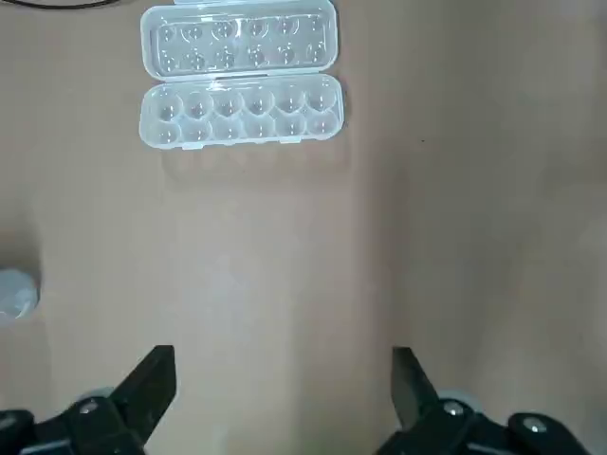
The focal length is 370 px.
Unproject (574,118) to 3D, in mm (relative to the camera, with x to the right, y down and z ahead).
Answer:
(435, -184, 589)

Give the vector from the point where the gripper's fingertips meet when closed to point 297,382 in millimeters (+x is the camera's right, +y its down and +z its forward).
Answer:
(-5, 213, 490)

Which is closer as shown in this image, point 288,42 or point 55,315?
point 288,42

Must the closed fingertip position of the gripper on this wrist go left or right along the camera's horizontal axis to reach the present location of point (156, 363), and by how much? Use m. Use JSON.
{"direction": "left", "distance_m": 0.042}

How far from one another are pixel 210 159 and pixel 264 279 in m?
0.218

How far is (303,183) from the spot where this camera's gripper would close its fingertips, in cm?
47.1

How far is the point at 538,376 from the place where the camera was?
636mm

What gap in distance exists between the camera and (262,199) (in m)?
0.612

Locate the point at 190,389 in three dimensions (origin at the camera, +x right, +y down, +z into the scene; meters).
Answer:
(-0.204, 0.279, 0.652)

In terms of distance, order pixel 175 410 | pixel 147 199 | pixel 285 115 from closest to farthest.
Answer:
1. pixel 285 115
2. pixel 147 199
3. pixel 175 410

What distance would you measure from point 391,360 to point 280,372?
0.637ft

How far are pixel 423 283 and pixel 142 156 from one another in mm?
515

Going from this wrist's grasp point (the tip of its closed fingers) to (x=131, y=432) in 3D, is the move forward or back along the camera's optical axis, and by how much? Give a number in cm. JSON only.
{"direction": "back", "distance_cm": 7.7}

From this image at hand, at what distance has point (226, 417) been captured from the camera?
2.155 ft

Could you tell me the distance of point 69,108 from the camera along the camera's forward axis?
59.7cm

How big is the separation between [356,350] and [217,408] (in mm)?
269

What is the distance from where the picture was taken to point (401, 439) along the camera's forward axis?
7.7cm

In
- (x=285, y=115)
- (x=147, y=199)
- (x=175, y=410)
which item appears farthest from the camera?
(x=175, y=410)

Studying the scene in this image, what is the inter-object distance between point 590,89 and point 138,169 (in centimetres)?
74.2

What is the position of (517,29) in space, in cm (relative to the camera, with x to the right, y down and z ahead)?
(33.5, -32.0, 57.4)

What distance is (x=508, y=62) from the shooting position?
1.904ft

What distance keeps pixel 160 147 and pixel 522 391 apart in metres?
0.739

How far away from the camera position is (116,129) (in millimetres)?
601

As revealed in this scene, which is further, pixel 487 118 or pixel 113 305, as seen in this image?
pixel 113 305

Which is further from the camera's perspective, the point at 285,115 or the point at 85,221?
the point at 85,221

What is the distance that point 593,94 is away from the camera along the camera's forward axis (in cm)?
58.4

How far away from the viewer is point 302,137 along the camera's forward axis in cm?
56.1
